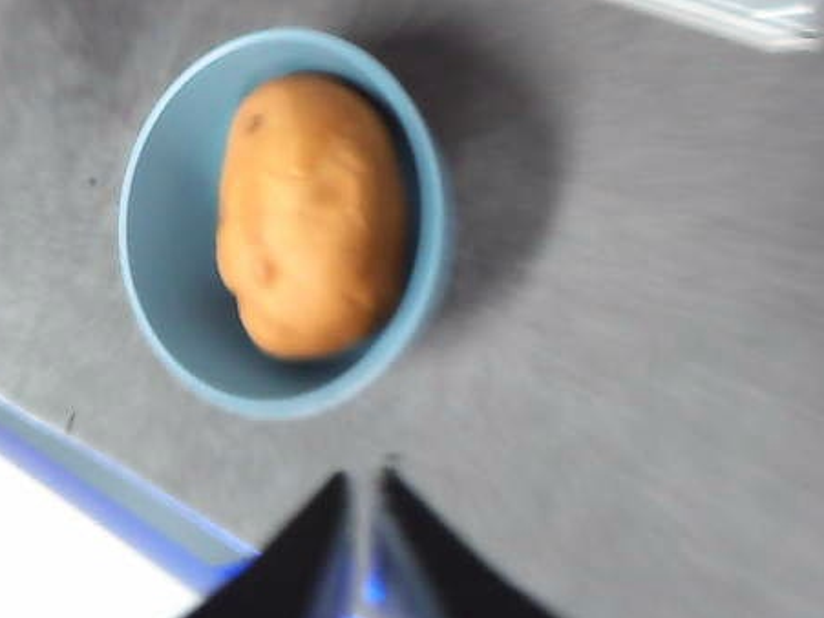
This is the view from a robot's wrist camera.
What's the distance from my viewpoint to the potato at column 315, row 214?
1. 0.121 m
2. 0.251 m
2. 0.251 m
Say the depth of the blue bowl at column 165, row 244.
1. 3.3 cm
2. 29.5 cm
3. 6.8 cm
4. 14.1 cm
2. 29.5 cm
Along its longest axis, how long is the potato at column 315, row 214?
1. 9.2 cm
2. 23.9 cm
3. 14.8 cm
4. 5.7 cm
1. 9.2 cm
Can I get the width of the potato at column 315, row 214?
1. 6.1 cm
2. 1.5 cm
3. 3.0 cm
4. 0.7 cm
1. 6.1 cm
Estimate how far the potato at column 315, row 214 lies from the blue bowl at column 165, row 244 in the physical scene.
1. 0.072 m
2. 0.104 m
1. 0.072 m
